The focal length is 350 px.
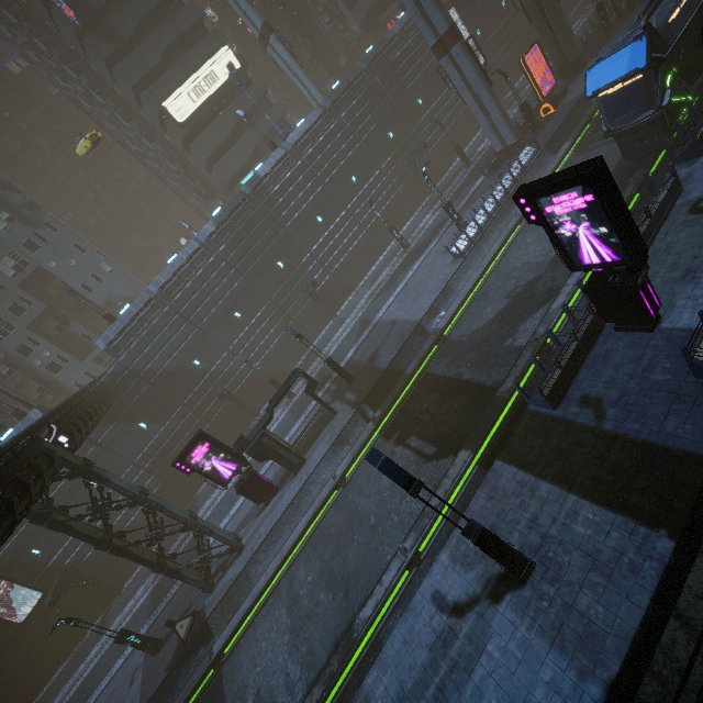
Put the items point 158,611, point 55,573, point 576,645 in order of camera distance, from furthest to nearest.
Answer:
point 55,573 → point 158,611 → point 576,645

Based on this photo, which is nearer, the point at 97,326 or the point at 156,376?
the point at 156,376

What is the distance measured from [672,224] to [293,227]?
27.3 m

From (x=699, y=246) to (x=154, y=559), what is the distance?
27.3 metres

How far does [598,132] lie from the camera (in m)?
23.8

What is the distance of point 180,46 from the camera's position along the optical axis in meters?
38.8

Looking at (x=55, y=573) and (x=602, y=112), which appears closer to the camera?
(x=602, y=112)

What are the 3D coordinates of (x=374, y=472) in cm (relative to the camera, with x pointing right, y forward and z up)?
(116, 1806, -624)

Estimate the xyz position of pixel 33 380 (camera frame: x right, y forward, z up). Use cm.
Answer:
(-3359, 3712, -307)

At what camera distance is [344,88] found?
3444cm

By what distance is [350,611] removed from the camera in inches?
546

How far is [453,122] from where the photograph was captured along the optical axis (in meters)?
39.6

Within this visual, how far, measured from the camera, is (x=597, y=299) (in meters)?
11.5

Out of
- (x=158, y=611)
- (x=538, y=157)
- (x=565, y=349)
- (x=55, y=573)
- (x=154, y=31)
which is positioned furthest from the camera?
(x=154, y=31)

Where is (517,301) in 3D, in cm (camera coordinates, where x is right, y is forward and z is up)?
(880, 1858, 264)

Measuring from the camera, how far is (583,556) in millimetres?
8812

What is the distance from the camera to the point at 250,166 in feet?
141

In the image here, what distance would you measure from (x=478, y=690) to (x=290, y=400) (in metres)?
22.9

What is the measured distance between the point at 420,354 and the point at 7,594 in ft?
117

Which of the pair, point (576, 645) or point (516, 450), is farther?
point (516, 450)

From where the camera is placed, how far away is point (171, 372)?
98.3 ft

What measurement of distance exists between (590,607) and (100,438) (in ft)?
106

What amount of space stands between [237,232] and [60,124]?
163 feet
